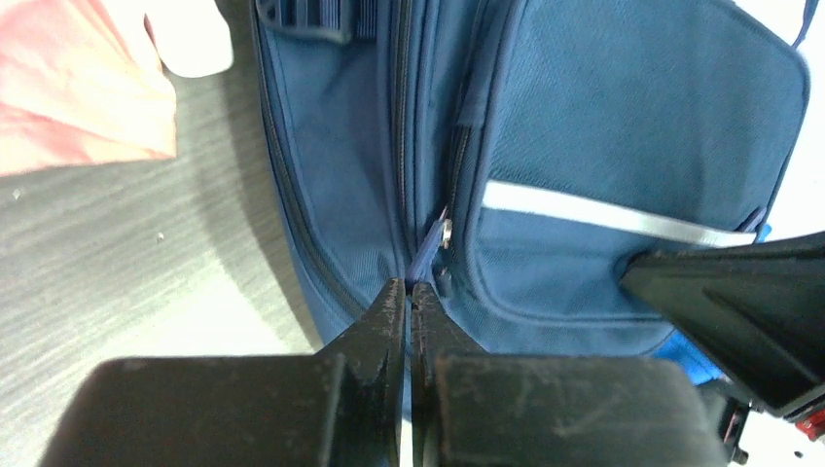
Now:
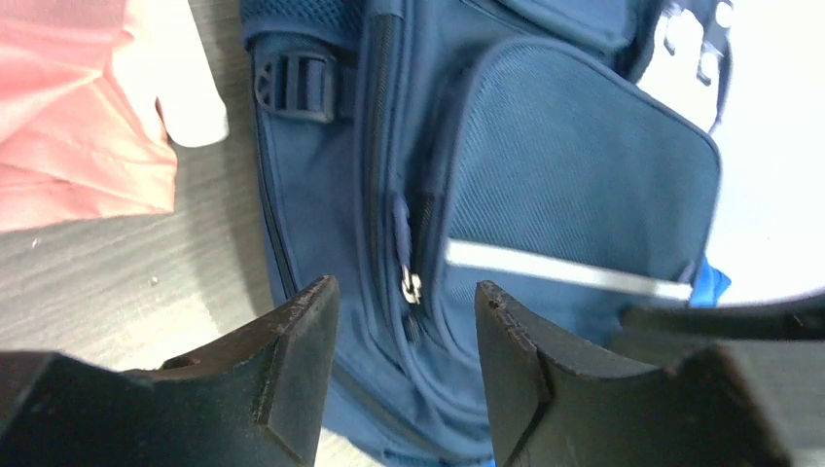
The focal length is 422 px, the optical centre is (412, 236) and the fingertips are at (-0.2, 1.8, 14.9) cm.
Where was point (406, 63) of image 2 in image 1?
out of view
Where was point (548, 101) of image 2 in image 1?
[613, 10]
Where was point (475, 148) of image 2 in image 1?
[522, 70]
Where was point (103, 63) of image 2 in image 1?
out of view
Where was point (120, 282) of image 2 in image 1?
[121, 239]
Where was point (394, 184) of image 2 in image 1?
[425, 114]
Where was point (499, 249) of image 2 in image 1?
[543, 192]
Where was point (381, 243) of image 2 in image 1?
[410, 182]
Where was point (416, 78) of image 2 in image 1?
out of view
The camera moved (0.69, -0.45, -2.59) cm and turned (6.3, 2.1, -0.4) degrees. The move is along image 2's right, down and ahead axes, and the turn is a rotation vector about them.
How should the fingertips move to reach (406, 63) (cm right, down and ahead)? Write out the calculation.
Match in image 1: out of view, so can't triangulate
Estimated depth ~ 17.5 cm
Right of the camera = (x - centre x) * depth / focal length = (406 - 412) * 17.5 / 422 = -0.2 cm
Down from the camera = (y - centre y) * depth / focal length = (63 - 236) * 17.5 / 422 = -7.2 cm
Offset = (right, down, depth) - fingertips = (-0.2, -7.2, 17.5) - (-0.2, 1.8, 14.9) = (0.0, -9.0, 2.6) cm
Would the fingertips close on that exact spot? no
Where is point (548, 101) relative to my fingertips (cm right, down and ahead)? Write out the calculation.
Match in image 1: (613, 10)
Lens distortion: small
Without the rotation = (613, 10) rotated by (-6.3, -2.1, 0.4) degrees = (586, 71)
Shift in x = 586 - 548 = 38 px
Pixels from centre = 586 - 412 = 174 px
Depth = (focal length * move right - pixels from centre * move ahead) / shift = (422 * 0.69 - 174 * (-2.59)) / 38 = (291.18 - (-450.66)) / 38 = 741.84 / 38 = 19.5 cm
Right of the camera = (x - centre x) * depth / focal length = (548 - 412) * 19.5 / 422 = 6.3 cm
Down from the camera = (y - centre y) * depth / focal length = (101 - 236) * 19.5 / 422 = -6.2 cm
Offset = (right, down, depth) - fingertips = (6.3, -6.2, 19.5) - (-0.2, 1.8, 14.9) = (6.5, -8.0, 4.6) cm
Would the fingertips close on that exact spot? no
